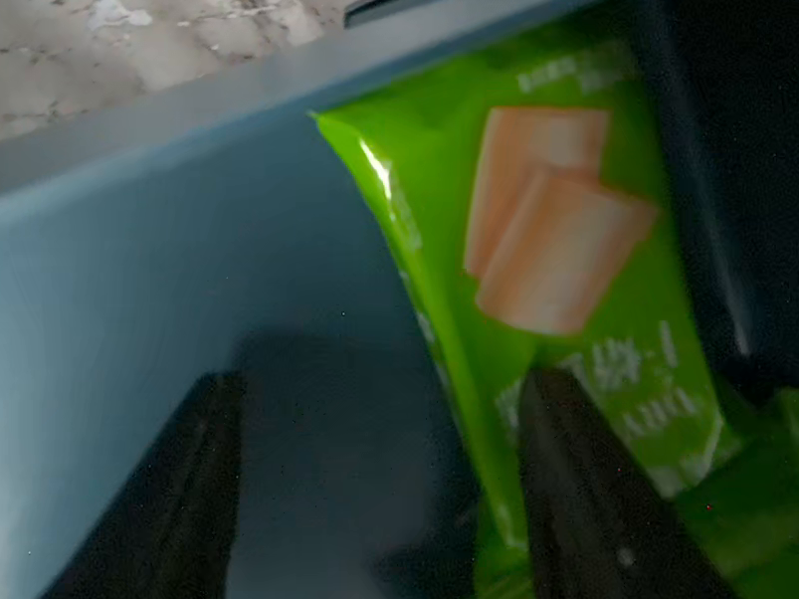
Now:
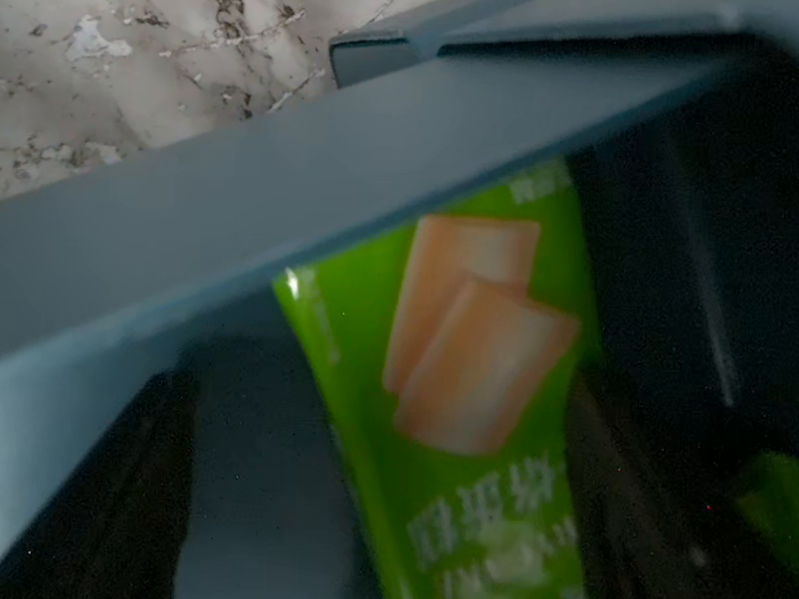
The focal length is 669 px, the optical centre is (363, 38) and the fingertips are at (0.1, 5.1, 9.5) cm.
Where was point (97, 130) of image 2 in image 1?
[117, 97]
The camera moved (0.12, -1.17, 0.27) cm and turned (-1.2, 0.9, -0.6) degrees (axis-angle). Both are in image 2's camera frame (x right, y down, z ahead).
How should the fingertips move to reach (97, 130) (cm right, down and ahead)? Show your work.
Same point in image 1: (117, 97)
Lens distortion: small
Without the rotation = (117, 97) rotated by (1.2, -0.9, 0.6) degrees = (105, 81)
Disparity in y = 81 − 130 = -49 px
Pixels from centre = 81 − 38 = 43 px
Depth = (focal length × move down − pixels from centre × move ahead) ÷ disparity = (669 × (-1.17) − 43 × 0.27) ÷ (-49) = (-782.73 − 11.61) ÷ (-49) = -794.34 ÷ (-49) = 16.2 cm
Right of the camera = (x − centre x) × depth ÷ focal length = (97 − 363) × 16.2 ÷ 669 = -6.4 cm
Down from the camera = (y − centre y) × depth ÷ focal length = (130 − 38) × 16.2 ÷ 669 = 2.2 cm
Offset = (right, down, depth) − fingertips = (-6.4, 2.2, 16.2) − (0.1, 5.1, 9.5) = (-6.5, -2.9, 6.7) cm
Would the fingertips close on that exact spot? no
